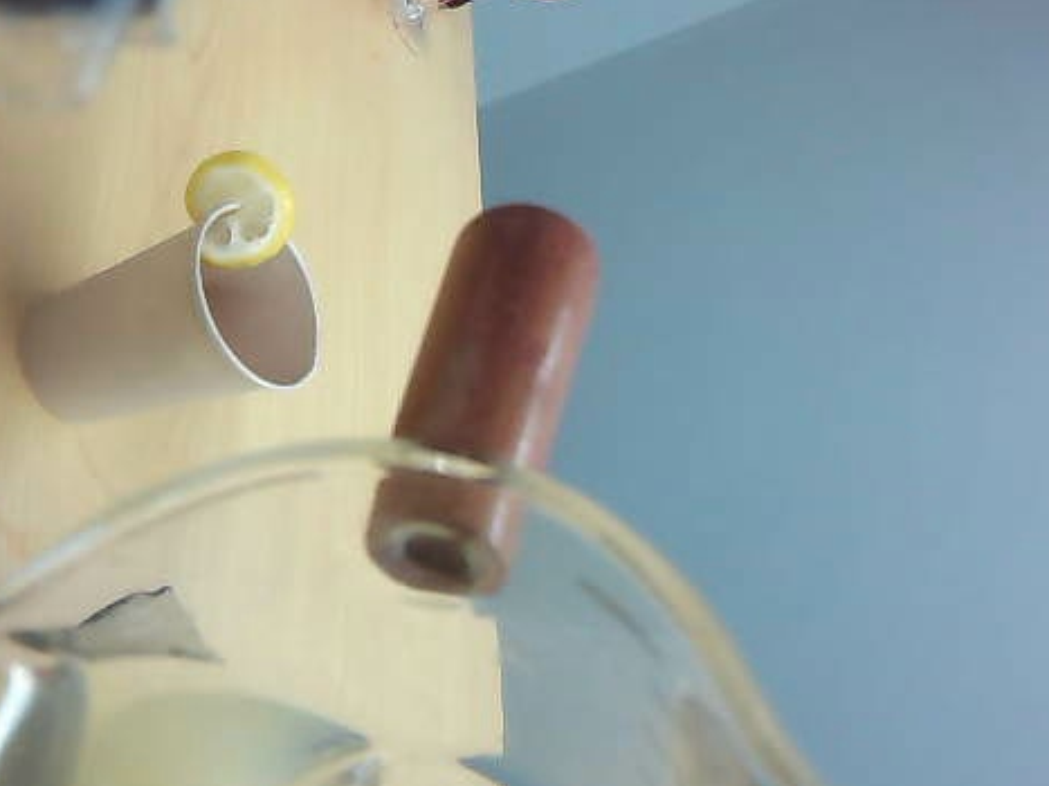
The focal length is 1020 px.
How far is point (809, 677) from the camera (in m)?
1.647
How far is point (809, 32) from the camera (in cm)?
233.4
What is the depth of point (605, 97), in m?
2.567
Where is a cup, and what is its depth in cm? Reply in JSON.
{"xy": [162, 328], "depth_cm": 35.6}
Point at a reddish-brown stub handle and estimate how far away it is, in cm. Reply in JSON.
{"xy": [490, 378], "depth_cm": 10.4}
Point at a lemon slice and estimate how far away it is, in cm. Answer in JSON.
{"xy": [252, 232], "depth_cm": 38.6}
